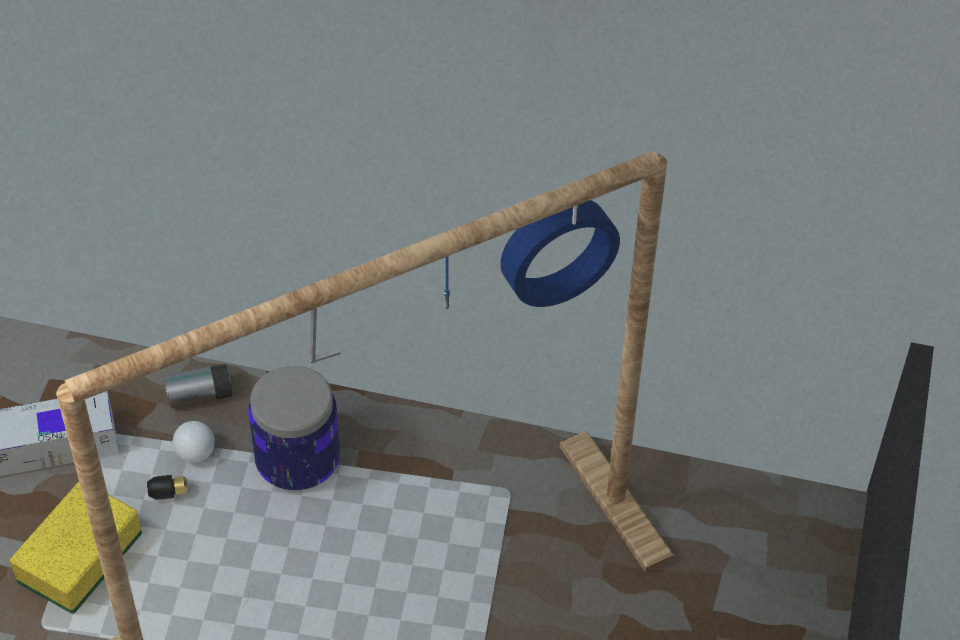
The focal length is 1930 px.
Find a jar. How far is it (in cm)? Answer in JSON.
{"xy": [294, 428], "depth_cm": 176.5}
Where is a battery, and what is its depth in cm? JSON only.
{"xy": [198, 385], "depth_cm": 188.3}
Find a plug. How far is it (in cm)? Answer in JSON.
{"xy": [166, 486], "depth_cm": 181.7}
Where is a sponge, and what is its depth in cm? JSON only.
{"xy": [69, 551], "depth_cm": 174.9}
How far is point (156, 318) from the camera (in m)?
3.078
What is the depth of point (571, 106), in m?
3.392
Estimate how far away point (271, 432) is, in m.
1.773
